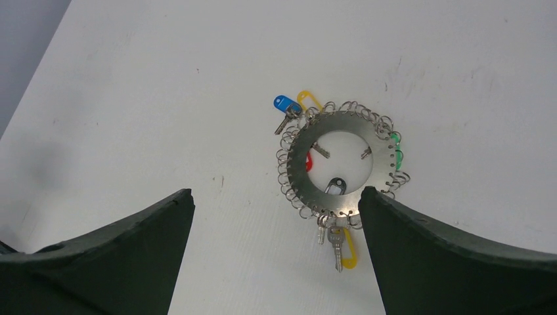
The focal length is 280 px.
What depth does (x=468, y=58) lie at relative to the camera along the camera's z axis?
357mm

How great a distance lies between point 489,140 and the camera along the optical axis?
0.324 metres

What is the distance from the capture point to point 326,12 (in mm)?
449

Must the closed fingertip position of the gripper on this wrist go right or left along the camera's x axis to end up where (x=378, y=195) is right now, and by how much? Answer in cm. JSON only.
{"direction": "right", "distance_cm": 4.6}

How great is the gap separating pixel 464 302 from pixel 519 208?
31.3 centimetres

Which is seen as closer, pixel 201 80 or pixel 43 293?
pixel 43 293

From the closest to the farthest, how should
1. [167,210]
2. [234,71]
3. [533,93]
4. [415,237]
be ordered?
[415,237] < [167,210] < [533,93] < [234,71]

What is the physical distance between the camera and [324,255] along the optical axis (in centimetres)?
34.8

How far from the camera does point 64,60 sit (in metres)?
0.661

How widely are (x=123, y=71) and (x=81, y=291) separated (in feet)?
2.012

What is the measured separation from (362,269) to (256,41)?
38.8 centimetres

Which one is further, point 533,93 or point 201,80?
point 201,80

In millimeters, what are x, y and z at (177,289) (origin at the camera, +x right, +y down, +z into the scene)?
(-143, 184, 400)

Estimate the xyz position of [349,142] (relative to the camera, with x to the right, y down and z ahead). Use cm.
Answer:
(9.5, -2.4, 37.9)

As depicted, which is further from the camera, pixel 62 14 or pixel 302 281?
pixel 62 14

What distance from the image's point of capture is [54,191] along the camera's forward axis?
0.543 m

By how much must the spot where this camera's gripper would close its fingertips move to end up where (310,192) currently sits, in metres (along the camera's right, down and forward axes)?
(0.043, 0.025, 0.225)

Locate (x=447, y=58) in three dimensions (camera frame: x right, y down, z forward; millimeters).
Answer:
(220, -132, 366)

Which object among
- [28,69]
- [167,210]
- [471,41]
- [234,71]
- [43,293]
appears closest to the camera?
[43,293]

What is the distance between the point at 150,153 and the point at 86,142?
17.3 cm

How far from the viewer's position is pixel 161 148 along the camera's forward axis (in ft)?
1.581

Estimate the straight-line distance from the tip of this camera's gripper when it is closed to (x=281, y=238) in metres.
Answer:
0.238

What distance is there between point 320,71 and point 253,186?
0.196 metres

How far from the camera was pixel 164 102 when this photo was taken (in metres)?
0.511

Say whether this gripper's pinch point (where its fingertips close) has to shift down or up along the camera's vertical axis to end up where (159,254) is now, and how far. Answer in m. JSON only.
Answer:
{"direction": "down", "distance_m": 0.018}

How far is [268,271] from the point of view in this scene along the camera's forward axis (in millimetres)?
365

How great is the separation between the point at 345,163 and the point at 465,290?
0.312m
